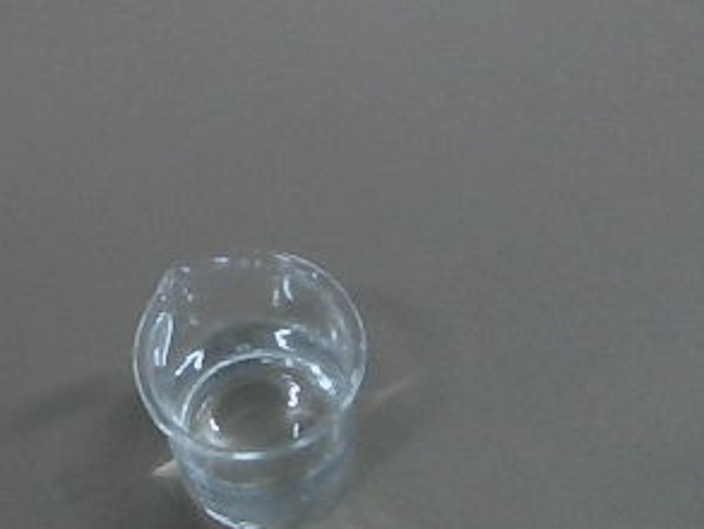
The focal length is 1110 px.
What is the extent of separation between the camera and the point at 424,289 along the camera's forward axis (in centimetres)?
31.3

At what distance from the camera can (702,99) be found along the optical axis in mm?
346

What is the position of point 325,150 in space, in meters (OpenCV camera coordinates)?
(-0.008, -0.035, 0.337)

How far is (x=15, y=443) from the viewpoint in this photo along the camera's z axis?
0.288 meters

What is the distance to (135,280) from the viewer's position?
314 mm

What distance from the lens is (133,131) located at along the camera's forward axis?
1.119 feet

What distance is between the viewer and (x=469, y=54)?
356mm

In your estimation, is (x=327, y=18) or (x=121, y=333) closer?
(x=121, y=333)

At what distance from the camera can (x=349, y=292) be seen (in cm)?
31.4

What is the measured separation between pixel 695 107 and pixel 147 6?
17.6 centimetres

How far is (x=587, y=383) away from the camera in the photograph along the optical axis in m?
0.299

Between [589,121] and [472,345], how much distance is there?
8.4 cm

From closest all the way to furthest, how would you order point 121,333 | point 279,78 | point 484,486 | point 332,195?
point 484,486, point 121,333, point 332,195, point 279,78

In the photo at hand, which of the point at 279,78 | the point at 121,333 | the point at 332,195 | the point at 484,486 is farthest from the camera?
the point at 279,78

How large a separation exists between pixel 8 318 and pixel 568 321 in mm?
154

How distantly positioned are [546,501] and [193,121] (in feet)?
0.501

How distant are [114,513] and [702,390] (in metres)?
0.153

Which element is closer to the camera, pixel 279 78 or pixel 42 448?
pixel 42 448

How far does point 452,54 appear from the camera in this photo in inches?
14.02

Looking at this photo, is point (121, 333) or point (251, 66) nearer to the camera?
point (121, 333)

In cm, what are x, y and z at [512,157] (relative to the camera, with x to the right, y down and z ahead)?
(4.7, -3.2, 33.6)

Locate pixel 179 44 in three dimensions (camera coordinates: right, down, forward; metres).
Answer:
(-0.057, -0.072, 0.360)

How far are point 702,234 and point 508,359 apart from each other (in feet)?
0.220
